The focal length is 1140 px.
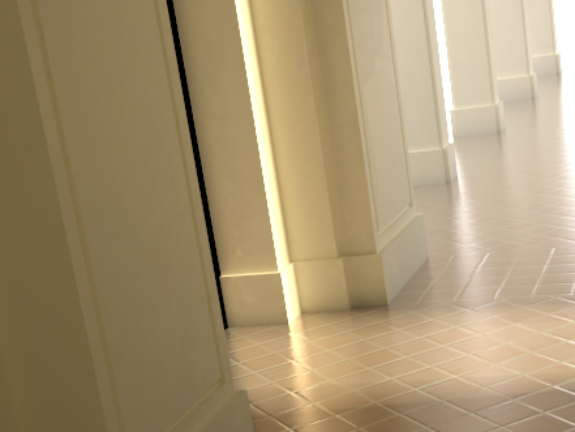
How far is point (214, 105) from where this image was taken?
896cm

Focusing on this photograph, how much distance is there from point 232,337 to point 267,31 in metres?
2.39

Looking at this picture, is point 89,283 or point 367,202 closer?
point 89,283

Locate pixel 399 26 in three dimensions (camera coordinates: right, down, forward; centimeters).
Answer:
(134, -225, 1404)

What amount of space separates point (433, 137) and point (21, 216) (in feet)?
32.1

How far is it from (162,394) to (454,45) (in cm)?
1303

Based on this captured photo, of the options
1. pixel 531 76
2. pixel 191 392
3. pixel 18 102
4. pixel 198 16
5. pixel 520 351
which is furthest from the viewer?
pixel 531 76

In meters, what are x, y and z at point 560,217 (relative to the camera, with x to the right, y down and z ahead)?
(2.68, 0.03, 11.39)

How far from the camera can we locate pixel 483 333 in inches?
320

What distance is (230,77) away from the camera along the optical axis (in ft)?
29.1

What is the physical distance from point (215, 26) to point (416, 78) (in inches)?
224

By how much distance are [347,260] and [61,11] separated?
15.3 ft

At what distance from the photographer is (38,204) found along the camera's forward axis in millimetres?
4869

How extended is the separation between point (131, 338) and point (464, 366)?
293 centimetres

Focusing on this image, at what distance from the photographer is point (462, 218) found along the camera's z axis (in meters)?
12.1

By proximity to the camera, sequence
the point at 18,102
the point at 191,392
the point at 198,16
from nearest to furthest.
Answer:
the point at 18,102 < the point at 191,392 < the point at 198,16

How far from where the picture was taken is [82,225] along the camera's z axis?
4998 millimetres

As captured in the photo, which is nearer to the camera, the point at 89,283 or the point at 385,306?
the point at 89,283

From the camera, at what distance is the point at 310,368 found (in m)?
7.93

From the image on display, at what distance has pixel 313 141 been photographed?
29.8 ft

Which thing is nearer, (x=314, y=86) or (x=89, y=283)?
(x=89, y=283)

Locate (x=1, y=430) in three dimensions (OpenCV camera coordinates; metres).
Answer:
(-1.29, 0.96, 5.03)

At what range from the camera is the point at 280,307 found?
9111mm
